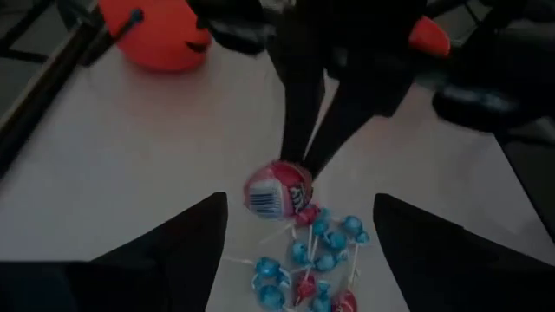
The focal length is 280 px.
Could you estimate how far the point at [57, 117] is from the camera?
0.367m or so.

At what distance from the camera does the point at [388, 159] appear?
That's 0.435m.

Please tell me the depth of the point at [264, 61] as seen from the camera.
It's about 0.515m away.

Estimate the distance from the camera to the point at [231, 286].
I'd say 0.292m.

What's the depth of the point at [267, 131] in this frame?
Close to 0.422m.

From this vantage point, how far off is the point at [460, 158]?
Somewhere near 0.468m.

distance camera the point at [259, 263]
Depth: 0.301m.

